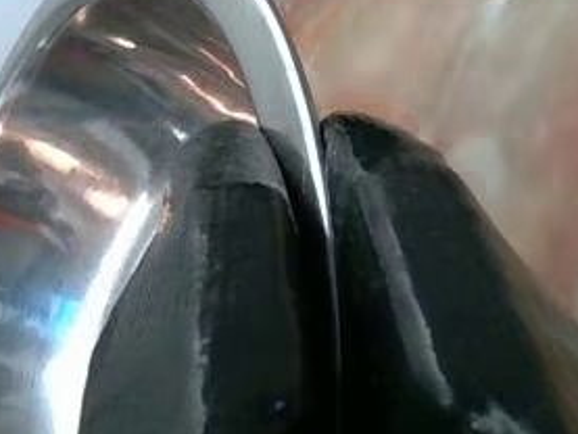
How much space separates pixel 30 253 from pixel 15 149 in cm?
2.6

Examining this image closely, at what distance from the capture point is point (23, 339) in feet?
0.675

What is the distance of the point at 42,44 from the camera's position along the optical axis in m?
0.177

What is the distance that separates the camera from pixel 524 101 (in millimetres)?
250

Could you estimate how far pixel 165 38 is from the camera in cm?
14.6

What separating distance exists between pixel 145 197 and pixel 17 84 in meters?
0.040

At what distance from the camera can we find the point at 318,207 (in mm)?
82

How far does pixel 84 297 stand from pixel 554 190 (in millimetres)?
120

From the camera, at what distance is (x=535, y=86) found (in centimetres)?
24.9

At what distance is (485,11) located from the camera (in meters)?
0.299

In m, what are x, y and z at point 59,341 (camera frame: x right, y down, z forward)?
(-0.057, 0.031, 0.204)

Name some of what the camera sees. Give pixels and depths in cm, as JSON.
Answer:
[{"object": "bowl", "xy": [30, 259], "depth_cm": 20.3}]

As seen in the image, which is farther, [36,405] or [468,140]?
[468,140]

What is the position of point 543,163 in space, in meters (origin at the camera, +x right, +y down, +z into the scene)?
(0.066, -0.014, 0.227)

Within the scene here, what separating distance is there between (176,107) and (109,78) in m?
0.019

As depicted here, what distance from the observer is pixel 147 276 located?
0.242ft

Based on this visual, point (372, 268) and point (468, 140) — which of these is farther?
point (468, 140)
